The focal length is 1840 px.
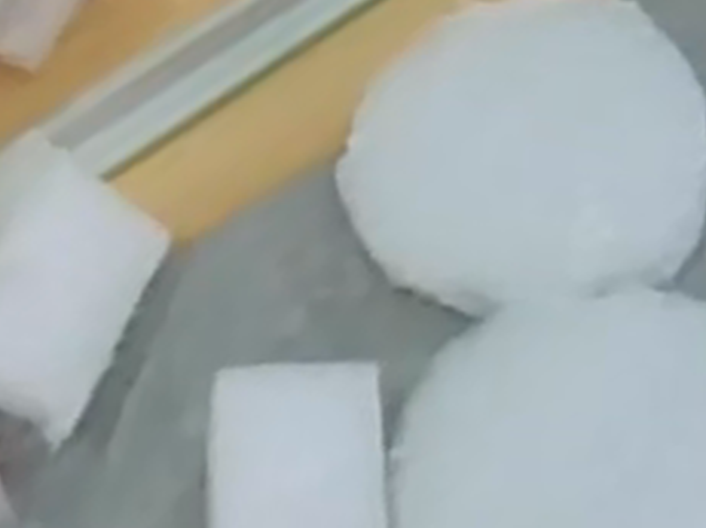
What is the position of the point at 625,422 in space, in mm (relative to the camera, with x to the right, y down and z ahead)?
(51, 30, 345)

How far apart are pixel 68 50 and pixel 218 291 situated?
0.095 metres

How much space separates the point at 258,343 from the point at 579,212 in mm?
74

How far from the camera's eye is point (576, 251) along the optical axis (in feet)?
1.241

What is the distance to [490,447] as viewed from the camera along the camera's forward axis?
35.1 centimetres

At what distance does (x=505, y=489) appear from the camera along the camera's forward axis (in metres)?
0.347

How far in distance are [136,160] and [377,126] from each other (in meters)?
0.070

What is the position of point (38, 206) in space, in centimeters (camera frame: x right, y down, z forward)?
(-6.5, -1.2, 39.9)

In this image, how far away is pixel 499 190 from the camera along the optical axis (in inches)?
15.23

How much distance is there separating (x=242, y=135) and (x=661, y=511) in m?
0.156

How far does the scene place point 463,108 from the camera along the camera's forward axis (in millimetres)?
395

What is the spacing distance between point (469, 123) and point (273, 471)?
8.8cm

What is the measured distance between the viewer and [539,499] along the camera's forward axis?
0.343 m

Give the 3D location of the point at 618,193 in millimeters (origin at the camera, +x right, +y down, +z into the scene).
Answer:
(55, -15, 383)

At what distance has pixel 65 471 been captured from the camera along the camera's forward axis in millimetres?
395

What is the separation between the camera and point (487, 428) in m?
0.353

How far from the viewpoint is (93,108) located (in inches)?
17.50
